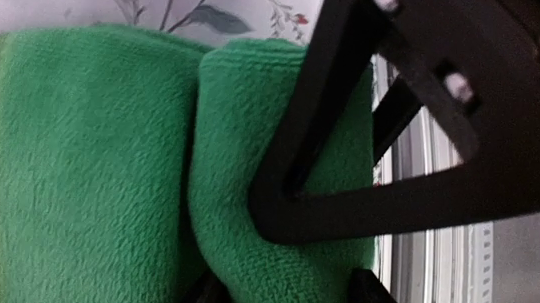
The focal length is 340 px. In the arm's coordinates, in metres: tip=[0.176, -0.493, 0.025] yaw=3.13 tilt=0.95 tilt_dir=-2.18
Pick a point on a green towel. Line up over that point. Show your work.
Green towel: pixel (90, 258)
Where the gripper would land: (287, 285)
Offset right in the image ≈ -0.055 m
Offset up in the image ≈ 0.008 m
Image right, in the arm's axes = (cos(yaw), sin(yaw)) = (cos(3.13), sin(3.13)) = (-1.000, 0.012)
Image up, in the arm's axes = (-sin(yaw), cos(yaw)) = (-0.012, -1.000)
Move = offset right * image right + offset up * image up = -0.055 * (-1.000, 0.012) + 0.008 * (-0.012, -1.000) = (0.055, -0.009) m
Target = tip + move = (0.176, -0.493) + (0.055, -0.009) = (0.231, -0.502) m
Distance to move = sqrt(0.055^2 + (-0.009)^2) = 0.056 m
Already lined up (within 0.02 m)? 0.056 >= 0.02, so no
